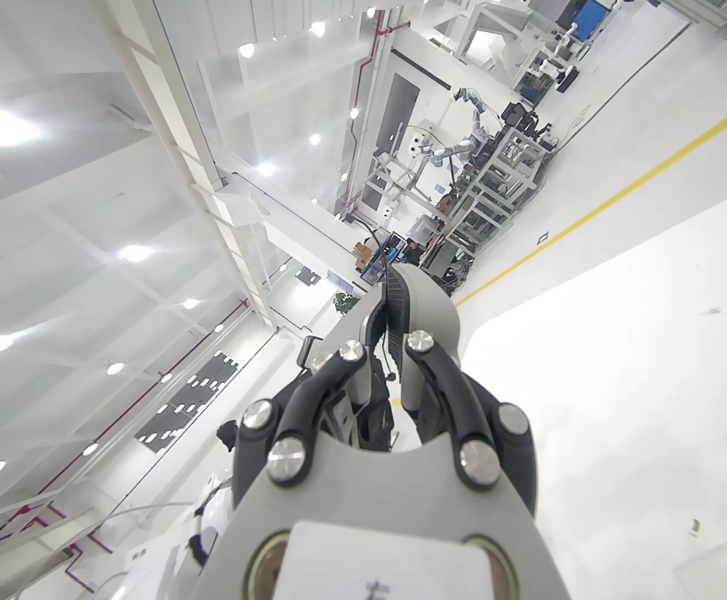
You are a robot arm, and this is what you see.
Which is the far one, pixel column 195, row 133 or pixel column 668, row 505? pixel column 195, row 133
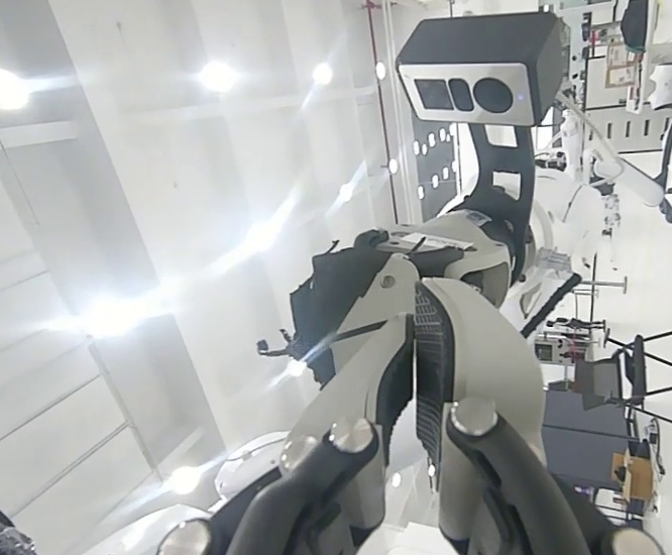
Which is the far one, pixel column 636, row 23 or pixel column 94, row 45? pixel column 94, row 45
